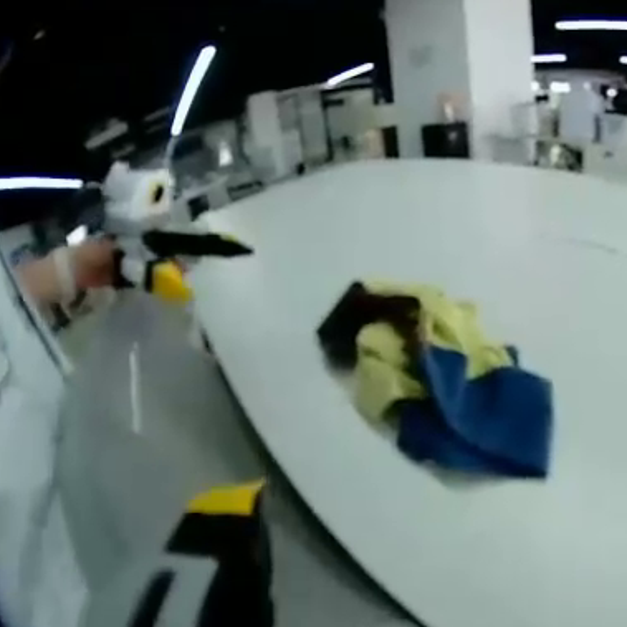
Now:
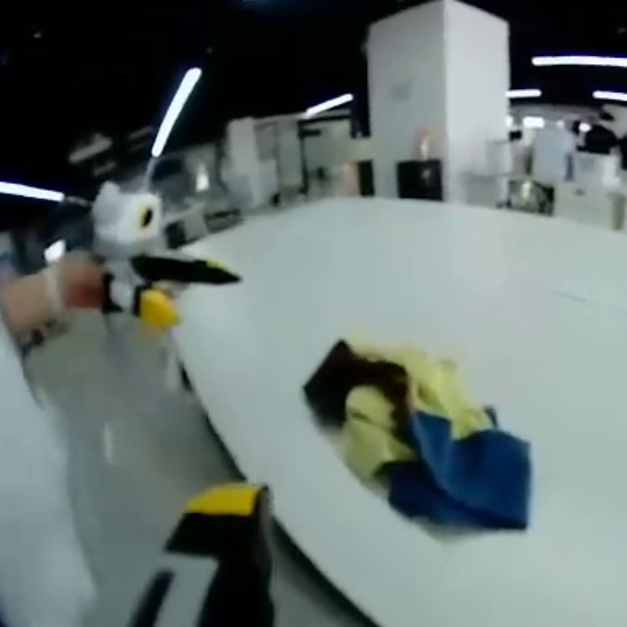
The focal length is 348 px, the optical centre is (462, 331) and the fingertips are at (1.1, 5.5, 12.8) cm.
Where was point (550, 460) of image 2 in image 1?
[574, 404]
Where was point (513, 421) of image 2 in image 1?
[536, 361]
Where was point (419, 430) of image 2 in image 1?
[431, 366]
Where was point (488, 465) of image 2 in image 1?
[506, 404]
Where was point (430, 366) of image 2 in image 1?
[448, 304]
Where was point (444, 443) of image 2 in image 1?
[458, 379]
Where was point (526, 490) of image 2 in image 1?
[547, 435]
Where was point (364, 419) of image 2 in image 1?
[375, 356]
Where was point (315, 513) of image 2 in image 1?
[323, 464]
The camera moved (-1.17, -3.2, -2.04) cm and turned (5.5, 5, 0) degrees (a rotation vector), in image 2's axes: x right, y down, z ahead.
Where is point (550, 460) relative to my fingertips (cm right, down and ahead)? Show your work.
Match in image 1: (574, 404)
Lens distortion: too large to triangulate
Depth ≈ 31.5 cm
Right of the camera ≈ 8.6 cm
Down from the camera ≈ 12.6 cm
Offset = (right, down, depth) − fingertips = (8.6, 12.6, 31.5) − (1.1, 5.5, 12.8) = (7.5, 7.1, 18.7) cm
Between the fingers? no
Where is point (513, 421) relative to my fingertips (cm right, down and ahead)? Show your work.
Match in image 1: (536, 361)
Lens distortion: small
With the camera's turn undone = (536, 361) rotated by (-5.5, -5, 0) degrees = (505, 394)
Disparity in y = 394 − 421 = -27 px
Pixels from centre = 394 − 331 = 63 px
Depth = (focal length × move down − pixels from centre × move ahead) ÷ disparity = (348 × (-3.2) − 63 × (-2.04)) ÷ (-27) = (-1113.6 − (-128.52)) ÷ (-27) = -985.08 ÷ (-27) = 36.5 cm
Right of the camera ≈ 5.6 cm
Down from the camera ≈ 9.7 cm
Offset = (right, down, depth) − fingertips = (5.6, 9.7, 36.5) − (1.1, 5.5, 12.8) = (4.5, 4.2, 23.7) cm
Between the fingers? no
